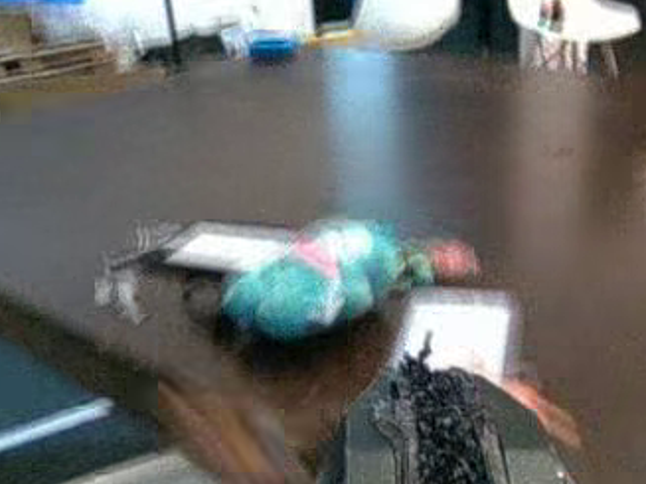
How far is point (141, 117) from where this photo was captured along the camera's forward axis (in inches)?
33.04

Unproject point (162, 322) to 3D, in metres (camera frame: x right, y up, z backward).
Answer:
(-0.081, -0.041, -0.407)

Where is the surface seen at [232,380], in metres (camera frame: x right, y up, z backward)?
(-0.040, -0.061, -0.351)

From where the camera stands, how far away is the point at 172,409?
0.365 metres

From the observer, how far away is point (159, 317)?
16.28 inches

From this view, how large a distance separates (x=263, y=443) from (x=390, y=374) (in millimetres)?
228

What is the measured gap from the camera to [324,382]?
1.120 feet

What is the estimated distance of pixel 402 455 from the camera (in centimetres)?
8.5

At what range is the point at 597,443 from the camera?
0.293 metres

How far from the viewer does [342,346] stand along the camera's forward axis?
0.370 m

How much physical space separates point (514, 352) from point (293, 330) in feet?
0.332

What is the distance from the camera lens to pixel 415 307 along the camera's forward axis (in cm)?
40.1

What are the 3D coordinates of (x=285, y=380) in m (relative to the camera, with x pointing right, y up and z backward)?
(-0.016, -0.060, -0.346)

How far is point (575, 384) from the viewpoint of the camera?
331 millimetres

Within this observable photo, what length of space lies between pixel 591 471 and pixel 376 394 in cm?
21.3
